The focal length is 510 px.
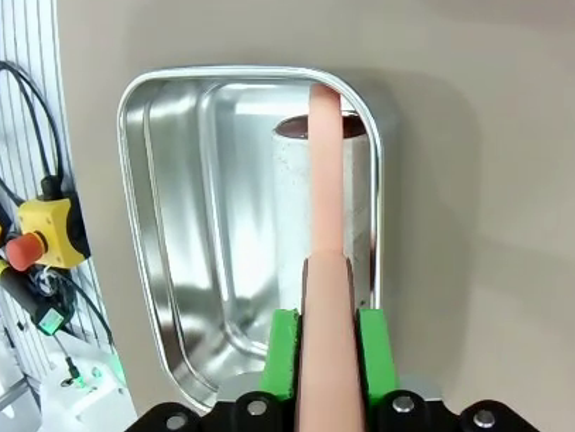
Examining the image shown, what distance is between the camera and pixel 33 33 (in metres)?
0.545

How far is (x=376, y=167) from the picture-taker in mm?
168

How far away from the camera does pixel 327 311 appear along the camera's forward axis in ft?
0.445

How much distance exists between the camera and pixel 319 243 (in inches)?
6.36

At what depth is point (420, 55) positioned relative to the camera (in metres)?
0.206

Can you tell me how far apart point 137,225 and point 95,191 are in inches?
4.60

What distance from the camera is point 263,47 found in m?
0.242

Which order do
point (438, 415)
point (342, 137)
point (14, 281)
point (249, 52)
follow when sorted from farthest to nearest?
1. point (14, 281)
2. point (249, 52)
3. point (342, 137)
4. point (438, 415)

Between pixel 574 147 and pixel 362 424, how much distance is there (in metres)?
0.150

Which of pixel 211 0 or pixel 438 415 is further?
pixel 211 0

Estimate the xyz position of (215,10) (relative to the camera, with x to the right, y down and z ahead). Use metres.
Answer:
(-0.039, -0.105, 0.248)

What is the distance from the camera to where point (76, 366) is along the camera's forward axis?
2.312 ft

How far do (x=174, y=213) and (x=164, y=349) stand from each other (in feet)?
0.246

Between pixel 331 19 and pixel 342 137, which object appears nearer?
pixel 342 137

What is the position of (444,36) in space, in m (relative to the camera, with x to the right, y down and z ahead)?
(0.064, -0.076, 0.197)

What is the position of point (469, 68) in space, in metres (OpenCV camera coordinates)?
(0.075, -0.062, 0.197)

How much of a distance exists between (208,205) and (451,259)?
0.134 metres

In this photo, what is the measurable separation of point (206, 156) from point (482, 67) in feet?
0.491

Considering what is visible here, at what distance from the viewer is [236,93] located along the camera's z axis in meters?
0.255

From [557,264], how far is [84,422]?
2.057ft

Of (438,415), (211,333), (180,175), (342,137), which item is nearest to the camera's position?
(438,415)

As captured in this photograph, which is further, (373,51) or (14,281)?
(14,281)

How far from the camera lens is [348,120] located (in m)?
0.190
